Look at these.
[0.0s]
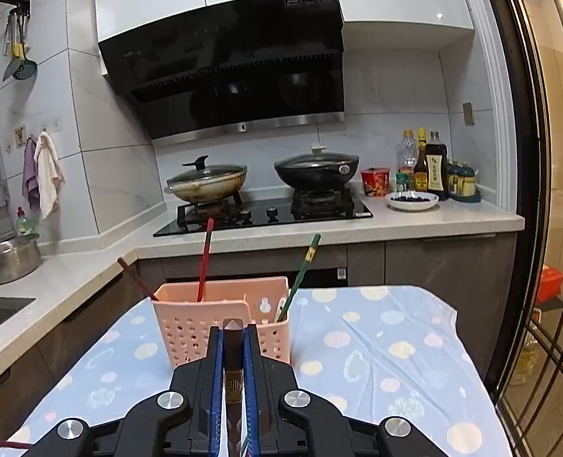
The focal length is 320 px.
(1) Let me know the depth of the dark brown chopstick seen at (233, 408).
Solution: I'd say 0.108 m.
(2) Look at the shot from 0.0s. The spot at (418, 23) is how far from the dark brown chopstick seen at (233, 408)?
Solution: 1.256 m
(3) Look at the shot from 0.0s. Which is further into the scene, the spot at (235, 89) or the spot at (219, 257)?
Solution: The spot at (235, 89) is further away.
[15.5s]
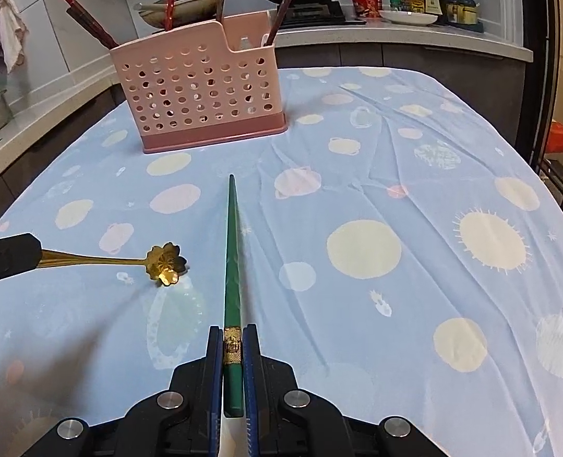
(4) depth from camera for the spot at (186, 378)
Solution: I'd say 0.084 m.
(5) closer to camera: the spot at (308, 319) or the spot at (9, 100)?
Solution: It's the spot at (308, 319).
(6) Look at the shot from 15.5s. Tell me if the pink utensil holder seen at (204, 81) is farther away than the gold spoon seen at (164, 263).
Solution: yes
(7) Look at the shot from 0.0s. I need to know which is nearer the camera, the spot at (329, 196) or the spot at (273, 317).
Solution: the spot at (273, 317)
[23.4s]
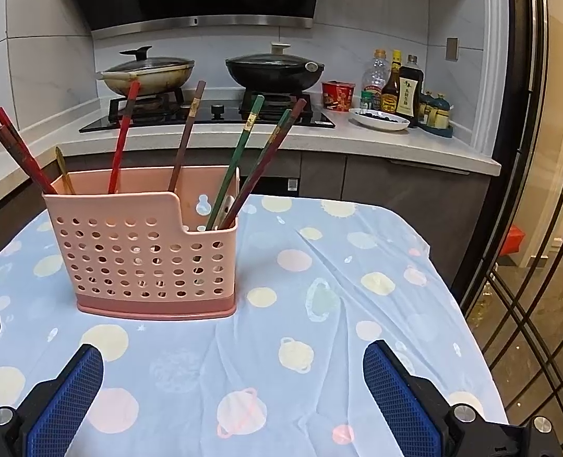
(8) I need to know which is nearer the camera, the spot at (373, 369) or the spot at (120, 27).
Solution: Closer: the spot at (373, 369)
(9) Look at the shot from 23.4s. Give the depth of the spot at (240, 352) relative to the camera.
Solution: About 0.294 m.
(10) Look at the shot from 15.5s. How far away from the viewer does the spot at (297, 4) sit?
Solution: About 0.917 m from the camera.
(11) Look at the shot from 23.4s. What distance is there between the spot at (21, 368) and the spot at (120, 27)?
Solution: Somewhere around 1.306 m.
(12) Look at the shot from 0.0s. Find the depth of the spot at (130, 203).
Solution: Somewhere near 1.234 m.
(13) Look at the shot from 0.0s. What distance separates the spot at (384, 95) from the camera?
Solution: Close to 1.372 m.
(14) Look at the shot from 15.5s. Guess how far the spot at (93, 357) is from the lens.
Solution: I'd estimate 0.166 m.
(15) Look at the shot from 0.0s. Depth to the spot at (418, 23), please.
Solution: It's roughly 0.914 m from the lens.
